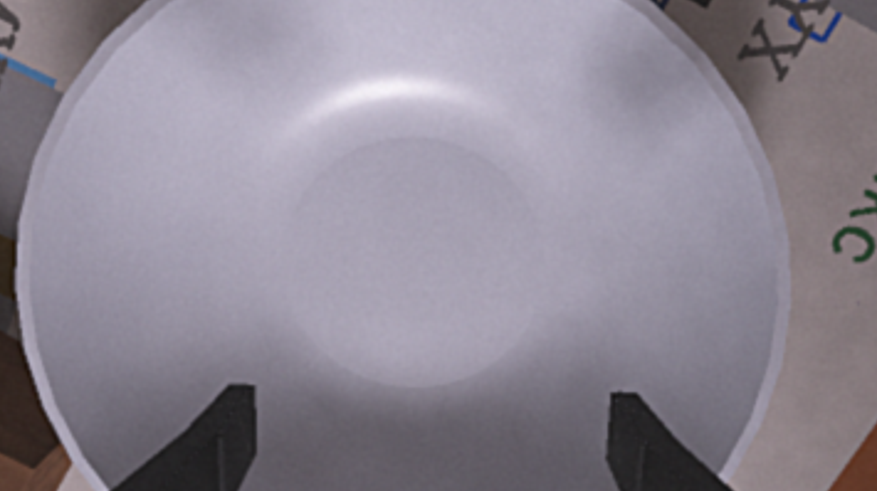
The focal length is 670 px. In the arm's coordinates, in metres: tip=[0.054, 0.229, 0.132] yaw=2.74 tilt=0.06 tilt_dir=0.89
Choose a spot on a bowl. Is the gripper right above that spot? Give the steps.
Bowl: at (403, 265)
Going straight down, the gripper lands at: (439, 303)
Offset right in the picture ≈ -0.010 m
Offset up in the picture ≈ 0.012 m
Picture right, in the arm's axes = (cos(yaw), sin(yaw)) = (cos(2.74), sin(2.74)) = (-0.920, 0.391)
Picture up, in the arm's axes = (-sin(yaw), cos(yaw)) = (-0.391, -0.920)
Move = offset right × picture right + offset up × picture up = -0.010 × (-0.920, 0.391) + 0.012 × (-0.391, -0.920) = (0.005, -0.015) m
Target = tip + move = (0.054, 0.229) + (0.005, -0.015) = (0.059, 0.214) m
Length of the move = √(0.005² + (-0.015)²) = 0.016 m
Lined up (within 0.02 m)? 0.016 < 0.02, so yes
